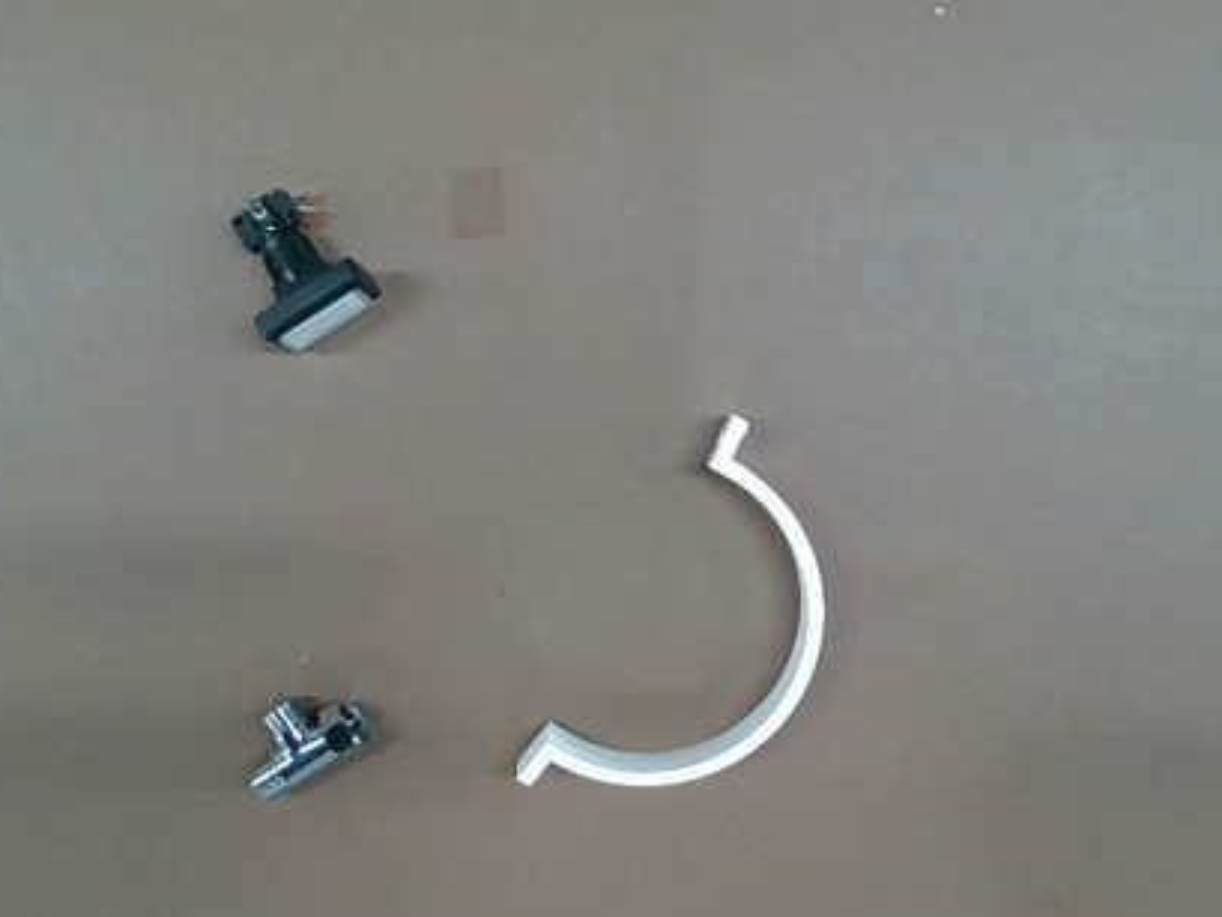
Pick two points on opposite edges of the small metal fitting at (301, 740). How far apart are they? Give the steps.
Actual size ~ 3.7 cm
Endpoints: (280, 702), (320, 773)
Size in the image = sqrt((320 - 280)**2 + (773 - 702)**2) = 81 px
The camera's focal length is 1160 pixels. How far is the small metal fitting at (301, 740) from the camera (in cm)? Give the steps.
Distance = focal length * actual size / size in the image = 1160 * 3.7 / 81 = 53.0 cm
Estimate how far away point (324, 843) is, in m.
0.56
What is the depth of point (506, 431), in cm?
52.7
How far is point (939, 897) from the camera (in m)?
0.56
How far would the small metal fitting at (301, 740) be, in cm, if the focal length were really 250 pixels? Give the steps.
Distance = focal length * actual size / size in the image = 250 * 3.7 / 81 = 11.4 cm
